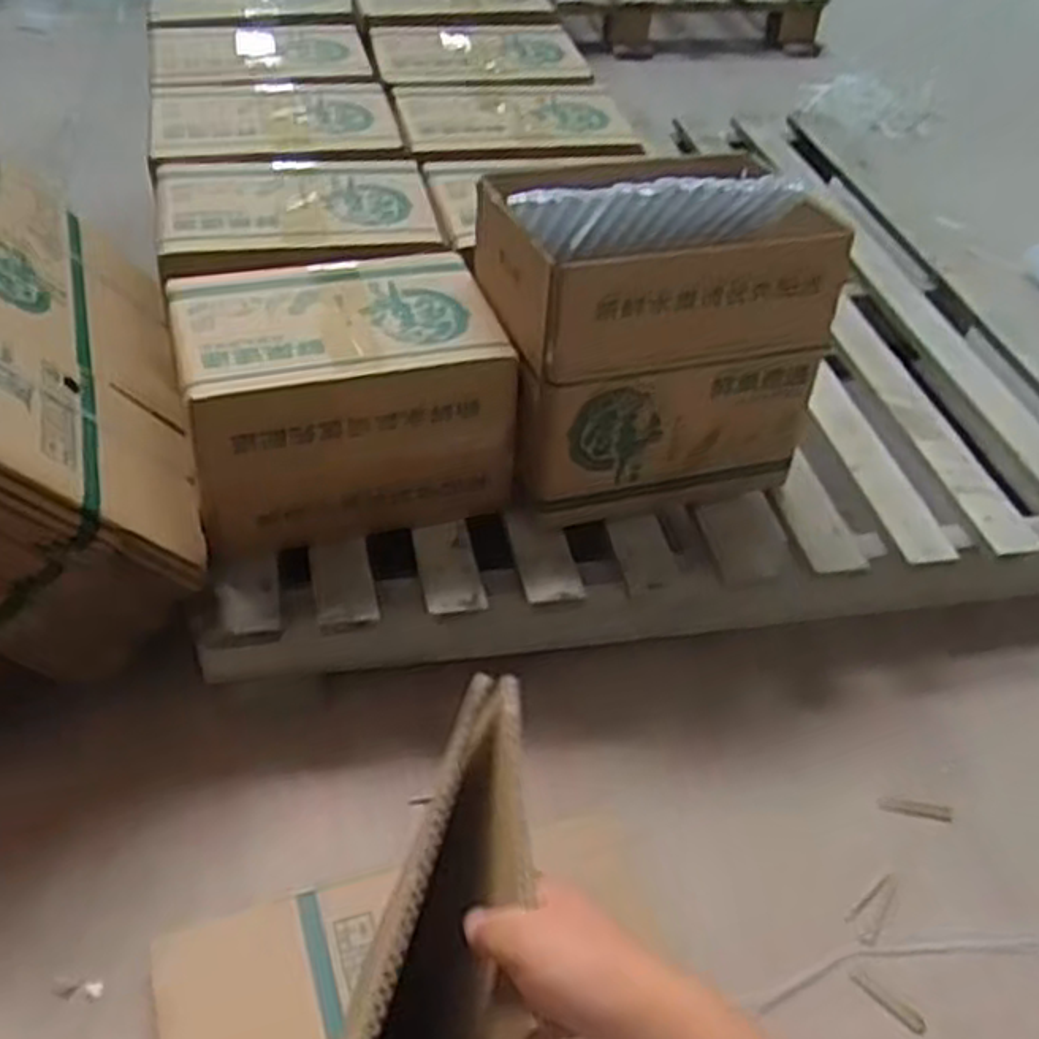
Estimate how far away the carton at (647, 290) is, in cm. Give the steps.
Edge pixels: (477, 283), (853, 238)
Actual span: about 35.7 cm
Apparent span = sqrt((853 - 477)^2 + (283 - 238)^2) = 379 px
Focal length: about 1070 px
Depth = focal length * actual span / apparent span = 1070 * 35.7 / 379 = 100.8 cm
